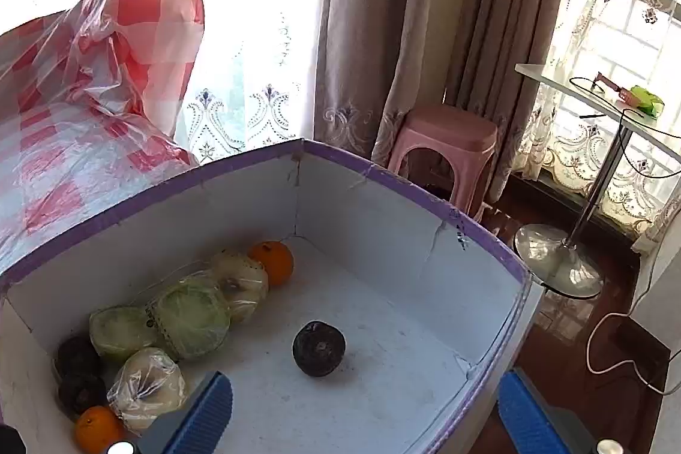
To grasp the dark round fruit at (319, 343), the gripper must open about 0.040 meters.
